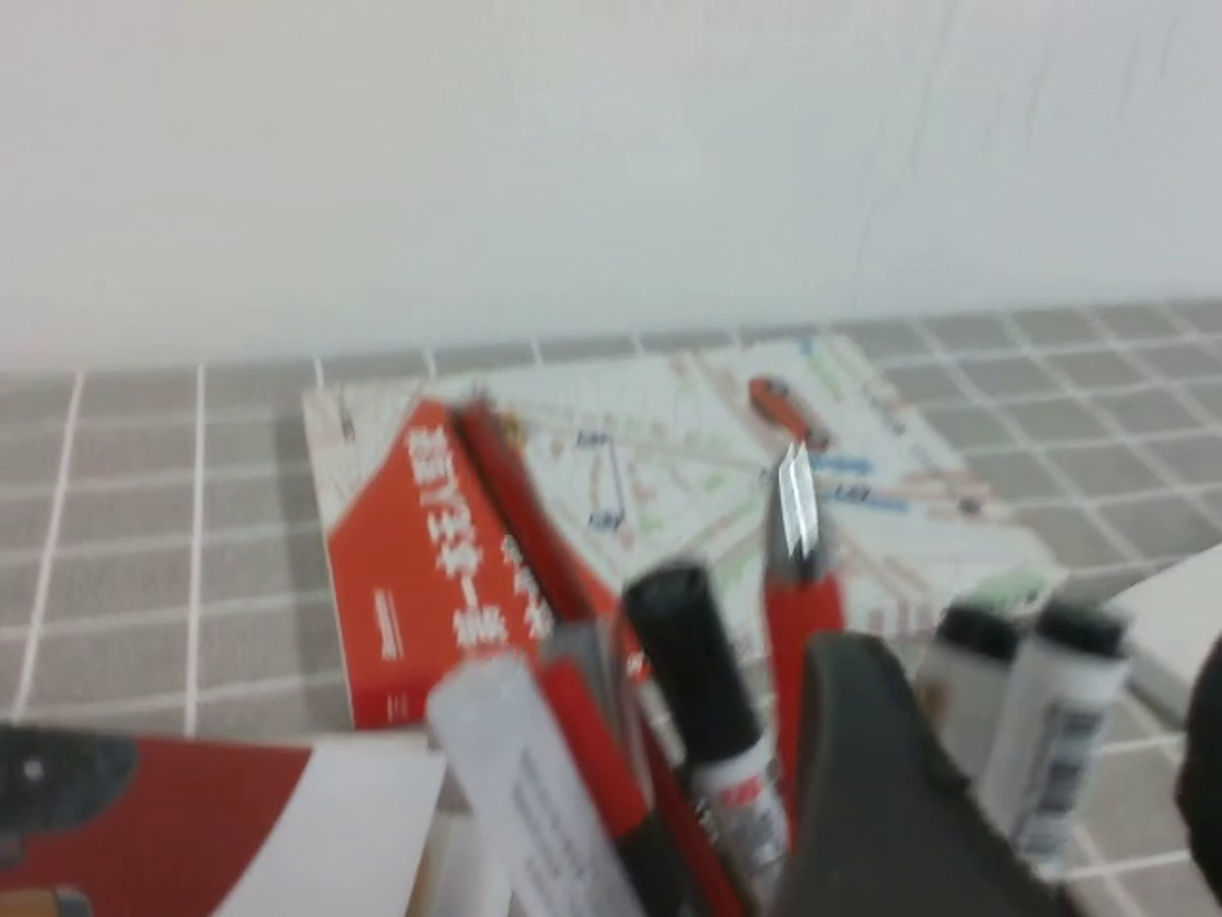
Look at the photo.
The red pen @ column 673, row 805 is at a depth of 7 inches.
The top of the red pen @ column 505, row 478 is 7 inches above the table.
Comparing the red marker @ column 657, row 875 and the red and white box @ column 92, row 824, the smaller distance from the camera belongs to the red marker.
